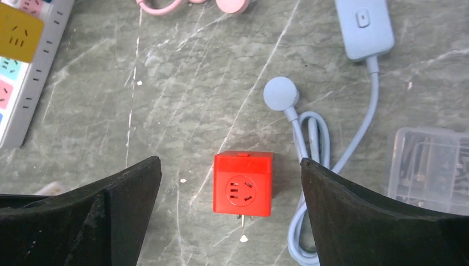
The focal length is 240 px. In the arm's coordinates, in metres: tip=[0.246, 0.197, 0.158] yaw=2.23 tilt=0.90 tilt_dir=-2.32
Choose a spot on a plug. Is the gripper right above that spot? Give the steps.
Plug: pixel (241, 167)
Where the gripper would land: (259, 148)
Offset right in the picture ~ -0.010 m
Offset up in the picture ~ -0.016 m
Picture right, in the arm's axes = (cos(yaw), sin(yaw)) = (cos(2.23), sin(2.23)) = (-0.612, 0.790)
Picture up, in the arm's axes = (-sin(yaw), cos(yaw)) = (-0.790, -0.612)
Move = offset right * picture right + offset up * picture up = -0.010 * (-0.612, 0.790) + (-0.016) * (-0.790, -0.612) = (0.019, 0.002) m
Goal = tip + move = (0.246, 0.197) + (0.019, 0.002) = (0.265, 0.199) m
Length of the move = sqrt(0.019**2 + 0.002**2) = 0.019 m
Lined up (within 0.02 m)? 0.019 < 0.02, so yes
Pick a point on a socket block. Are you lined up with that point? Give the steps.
Socket block: pixel (21, 27)
Where the gripper would land: (259, 148)
Offset right in the picture ~ -0.280 m
Offset up in the picture ~ 0.146 m
Picture right, in the arm's axes = (cos(yaw), sin(yaw)) = (cos(2.23), sin(2.23)) = (-0.612, 0.790)
Picture up, in the arm's axes = (-sin(yaw), cos(yaw)) = (-0.790, -0.612)
Move = offset right * picture right + offset up * picture up = -0.280 * (-0.612, 0.790) + 0.146 * (-0.790, -0.612) = (0.056, -0.311) m
Goal = tip + move = (0.246, 0.197) + (0.056, -0.311) = (0.302, -0.114) m
Length of the move = sqrt(0.056**2 + (-0.311)**2) = 0.316 m
Lined up (within 0.02 m)? 0.316 >= 0.02, so no
